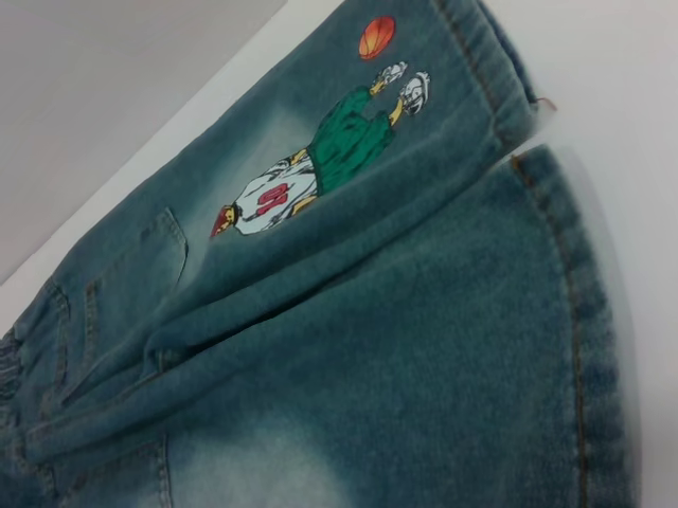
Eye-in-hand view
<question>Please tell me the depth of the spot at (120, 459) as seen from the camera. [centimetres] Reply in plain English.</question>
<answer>The spot at (120, 459) lies at roughly 41.4 cm from the camera.</answer>
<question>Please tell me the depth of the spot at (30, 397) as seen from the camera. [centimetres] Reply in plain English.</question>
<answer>The spot at (30, 397) lies at roughly 54.7 cm from the camera.</answer>
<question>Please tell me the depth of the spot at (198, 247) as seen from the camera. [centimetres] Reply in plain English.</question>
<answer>The spot at (198, 247) lies at roughly 44.3 cm from the camera.</answer>
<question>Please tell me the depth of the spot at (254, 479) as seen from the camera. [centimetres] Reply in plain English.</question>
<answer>The spot at (254, 479) lies at roughly 32.2 cm from the camera.</answer>
